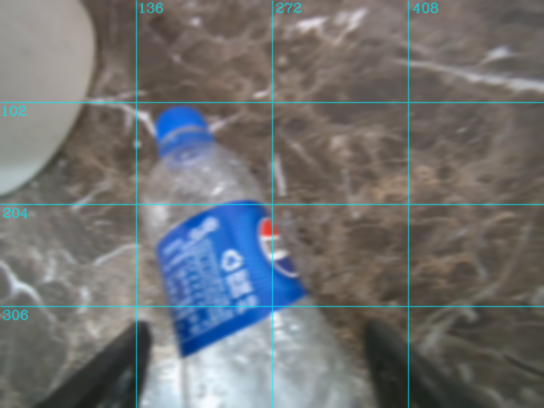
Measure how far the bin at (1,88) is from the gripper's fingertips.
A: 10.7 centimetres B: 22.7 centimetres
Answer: B
